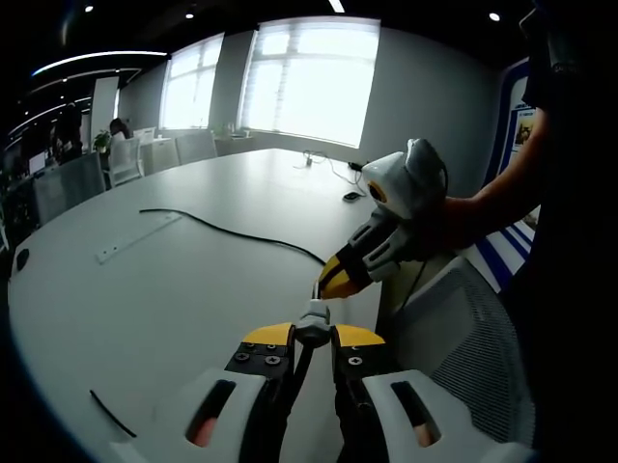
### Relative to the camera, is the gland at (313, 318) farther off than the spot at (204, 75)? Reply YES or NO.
NO.

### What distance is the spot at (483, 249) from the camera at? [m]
1.421m.

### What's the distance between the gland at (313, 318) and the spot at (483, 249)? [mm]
2072mm.

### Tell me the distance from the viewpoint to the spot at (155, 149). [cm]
243.6cm.

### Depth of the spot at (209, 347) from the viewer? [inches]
9.1in.

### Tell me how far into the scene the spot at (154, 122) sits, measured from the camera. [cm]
315.8cm.

